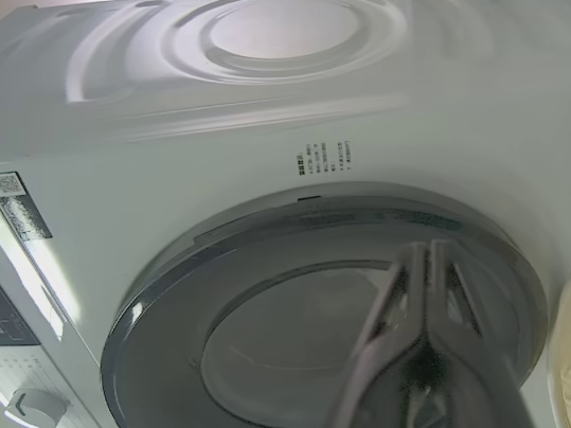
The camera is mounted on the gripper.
[request] Range to point (103, 398) (cm)?
[reply] 62.8
[request] Tell me how far it is between point (300, 5) and point (103, 398). (in cm)
[reply] 49.5
[request] What's the camera's distance to point (132, 97) (cm)?
[reply] 48.1
[request] Point (300, 5) — depth (cm)?
[reply] 64.5
